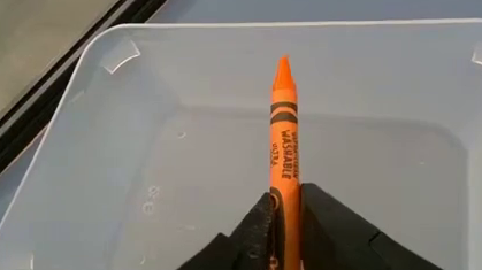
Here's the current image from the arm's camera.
At what distance from the camera does the point at (144, 212) appear?
=> Roughly 20.7 centimetres from the viewpoint.
What is the Euclidean distance between the orange crayon located at (282, 124) and the point at (0, 93)?
=> Approximately 146.9 centimetres.
Can you tell how far the point at (407, 239) is from the camera?
=> Looks like 16.2 centimetres.
Compute the depth of the orange crayon located at (282, 124) in camera coordinates.
=> Looks like 11.0 centimetres.
Straight-line distance, the point at (144, 212) to the point at (407, 239)?
=> Best guess: 13.5 centimetres.
In terms of distance from the camera, does the point at (202, 100) exceed the point at (420, 112)? True or false?
=> true
Estimate how far the point at (154, 64) lies from the point at (202, 100) in the physical scene.
=> Around 3.6 centimetres, point to point.
Which one's nearer, the point at (154, 64) or the point at (0, 93)?
=> The point at (154, 64) is the nearer one.
